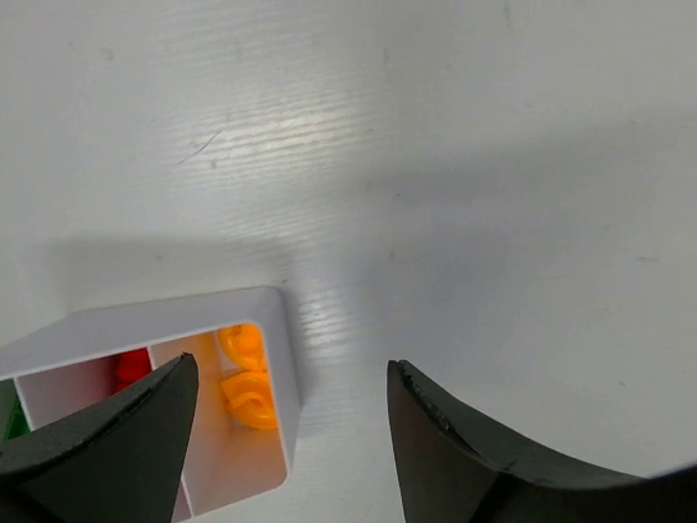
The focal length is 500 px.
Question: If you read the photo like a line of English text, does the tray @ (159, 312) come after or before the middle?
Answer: Before.

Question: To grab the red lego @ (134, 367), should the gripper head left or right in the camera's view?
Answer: Left.

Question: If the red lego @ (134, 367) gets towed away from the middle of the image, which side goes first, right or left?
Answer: Left.

